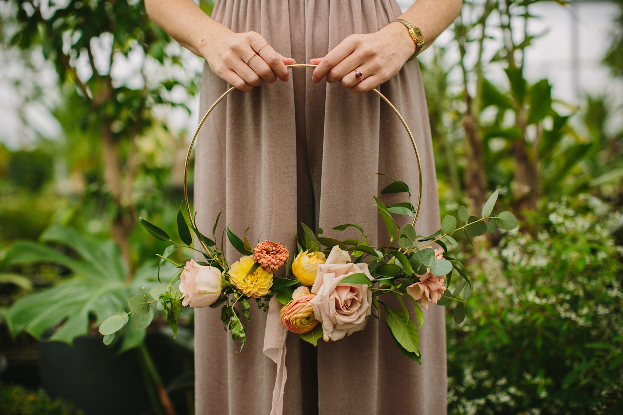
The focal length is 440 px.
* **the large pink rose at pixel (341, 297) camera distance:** 50.2 cm
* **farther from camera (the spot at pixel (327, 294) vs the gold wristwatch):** the gold wristwatch
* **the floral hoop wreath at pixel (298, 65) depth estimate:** 52.7 cm
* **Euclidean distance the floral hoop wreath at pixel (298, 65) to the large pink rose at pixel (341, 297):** 28.0 cm
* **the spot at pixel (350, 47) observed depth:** 53.2 cm
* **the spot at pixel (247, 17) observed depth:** 63.1 cm
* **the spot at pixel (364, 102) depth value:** 60.3 cm
